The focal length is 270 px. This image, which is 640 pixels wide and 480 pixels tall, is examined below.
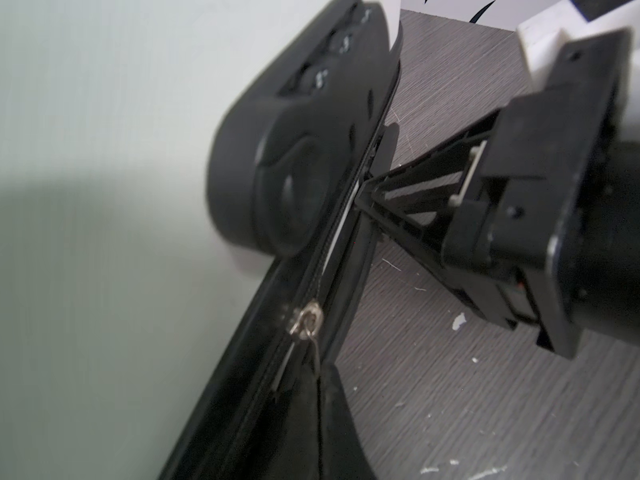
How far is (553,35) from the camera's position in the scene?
0.111 meters

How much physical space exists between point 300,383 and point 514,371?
0.491 ft

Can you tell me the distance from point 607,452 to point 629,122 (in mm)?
154

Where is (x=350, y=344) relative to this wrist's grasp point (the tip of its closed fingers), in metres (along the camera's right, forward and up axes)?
(0.023, 0.088, -0.017)

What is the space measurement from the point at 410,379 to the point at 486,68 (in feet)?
1.190

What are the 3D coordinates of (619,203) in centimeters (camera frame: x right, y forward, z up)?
(7.8, 7.1, 0.9)

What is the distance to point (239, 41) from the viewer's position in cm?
5.4

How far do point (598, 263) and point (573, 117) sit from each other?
1.45 inches

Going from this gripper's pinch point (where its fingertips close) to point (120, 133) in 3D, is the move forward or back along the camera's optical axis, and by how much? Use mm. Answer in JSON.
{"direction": "back", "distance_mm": 54}

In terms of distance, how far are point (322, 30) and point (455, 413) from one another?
0.601 feet

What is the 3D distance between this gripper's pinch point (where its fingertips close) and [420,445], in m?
0.097

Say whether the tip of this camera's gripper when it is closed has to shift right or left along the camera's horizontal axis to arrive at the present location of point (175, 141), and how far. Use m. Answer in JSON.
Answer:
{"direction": "left", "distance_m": 0.023}

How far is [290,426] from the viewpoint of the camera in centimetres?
6.7

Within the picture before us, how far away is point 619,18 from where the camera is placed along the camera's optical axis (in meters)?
0.099

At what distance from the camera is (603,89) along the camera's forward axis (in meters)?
0.065

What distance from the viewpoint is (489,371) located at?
0.164m

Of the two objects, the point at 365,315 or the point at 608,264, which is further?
the point at 365,315

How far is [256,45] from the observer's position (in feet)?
0.186

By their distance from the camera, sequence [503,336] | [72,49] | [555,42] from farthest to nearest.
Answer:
[503,336] > [555,42] > [72,49]

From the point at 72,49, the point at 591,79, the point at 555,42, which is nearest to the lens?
the point at 72,49

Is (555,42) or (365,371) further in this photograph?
(365,371)

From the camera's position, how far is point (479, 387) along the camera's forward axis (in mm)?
161

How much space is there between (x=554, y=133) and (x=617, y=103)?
2.7 centimetres

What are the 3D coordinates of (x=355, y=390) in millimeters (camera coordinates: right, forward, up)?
(21, 169, -86)

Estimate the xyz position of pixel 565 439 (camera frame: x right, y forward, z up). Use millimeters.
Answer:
(126, 144, -96)

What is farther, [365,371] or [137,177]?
[365,371]

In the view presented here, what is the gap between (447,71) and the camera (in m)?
0.348
